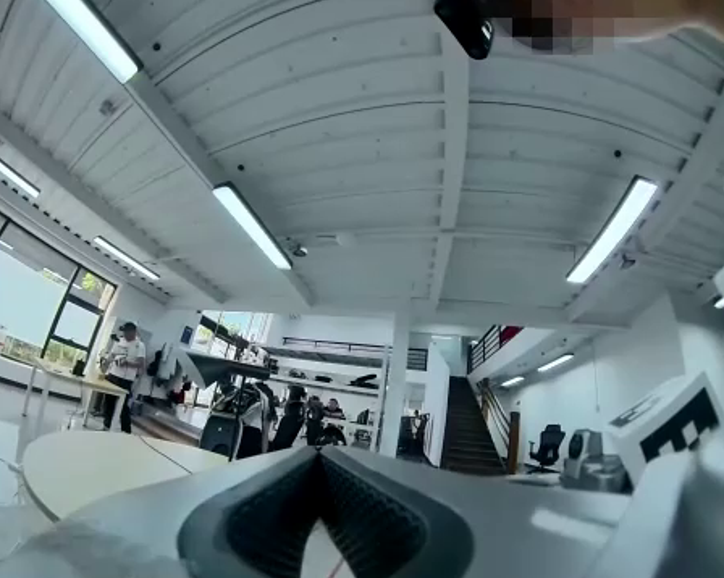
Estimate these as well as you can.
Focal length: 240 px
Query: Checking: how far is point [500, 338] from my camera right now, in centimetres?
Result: That's 501.6 centimetres.
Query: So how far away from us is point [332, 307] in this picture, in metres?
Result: It's about 3.194 metres away.
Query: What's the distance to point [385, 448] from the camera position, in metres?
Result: I'd say 2.284 metres.
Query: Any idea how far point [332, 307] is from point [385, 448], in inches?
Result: That's roughly 71.7 inches.
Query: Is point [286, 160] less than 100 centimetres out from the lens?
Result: Nope
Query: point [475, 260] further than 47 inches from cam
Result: Yep
